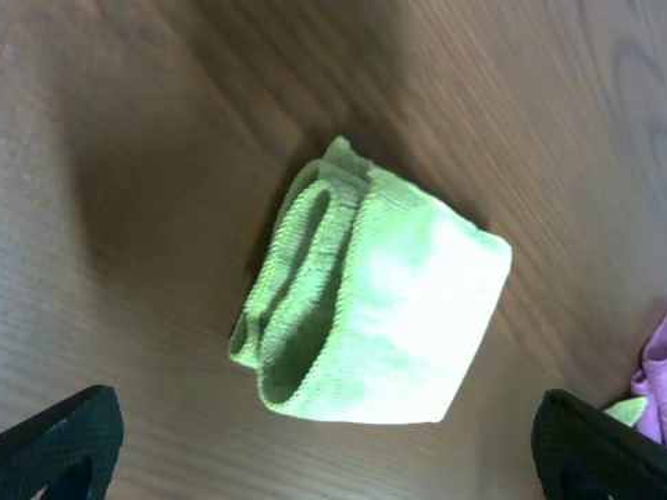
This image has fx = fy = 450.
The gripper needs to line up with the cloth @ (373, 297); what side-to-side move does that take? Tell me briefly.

Maybe 0.9 inches to the right.

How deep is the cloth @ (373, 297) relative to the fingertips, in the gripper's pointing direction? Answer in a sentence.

I'd say 3.7 inches.

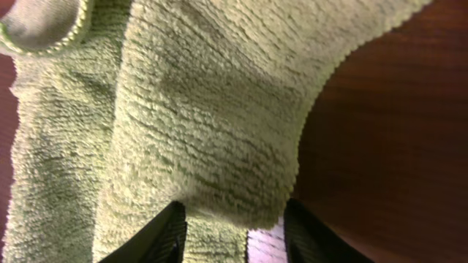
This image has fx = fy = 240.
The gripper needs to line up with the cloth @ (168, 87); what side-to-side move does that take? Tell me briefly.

Maybe 0.9 inches to the left.

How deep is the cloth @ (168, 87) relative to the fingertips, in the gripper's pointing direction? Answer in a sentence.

I'd say 0.5 inches.

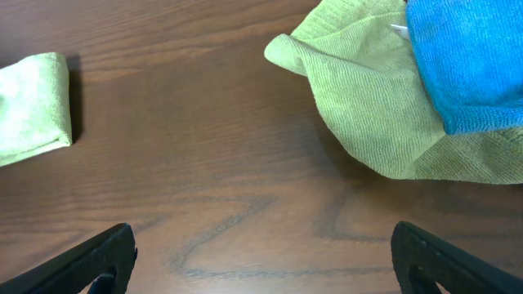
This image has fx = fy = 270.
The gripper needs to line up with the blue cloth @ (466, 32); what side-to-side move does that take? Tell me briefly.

Maybe 6.0 inches to the right.

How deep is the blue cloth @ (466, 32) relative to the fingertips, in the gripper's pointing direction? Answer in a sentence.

I'd say 5.6 inches.

